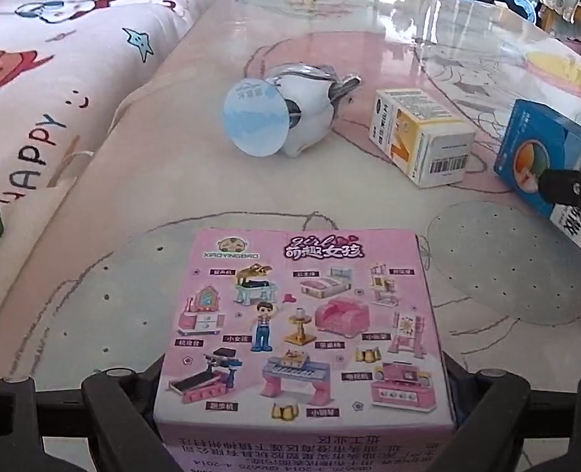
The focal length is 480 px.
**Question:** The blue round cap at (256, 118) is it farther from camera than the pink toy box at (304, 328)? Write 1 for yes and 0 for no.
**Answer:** 1

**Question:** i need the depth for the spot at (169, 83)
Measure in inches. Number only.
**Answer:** 14.3

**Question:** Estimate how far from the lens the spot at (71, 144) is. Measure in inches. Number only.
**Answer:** 19.2

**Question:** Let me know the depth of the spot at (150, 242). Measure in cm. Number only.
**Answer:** 21.4

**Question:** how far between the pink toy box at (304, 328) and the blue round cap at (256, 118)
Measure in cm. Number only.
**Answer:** 16.2

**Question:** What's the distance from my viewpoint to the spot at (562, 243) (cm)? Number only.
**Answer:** 23.0

